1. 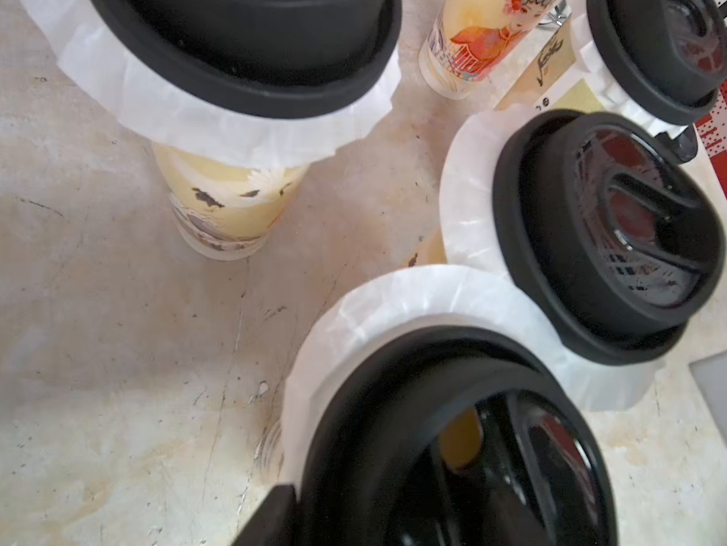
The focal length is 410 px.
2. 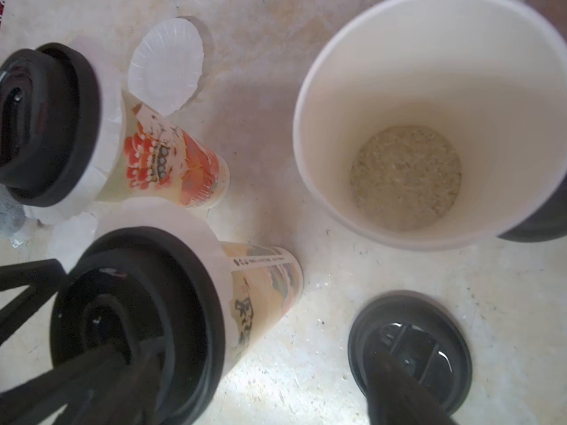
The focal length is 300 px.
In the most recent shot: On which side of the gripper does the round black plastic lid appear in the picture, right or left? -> right
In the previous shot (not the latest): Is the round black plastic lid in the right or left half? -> right
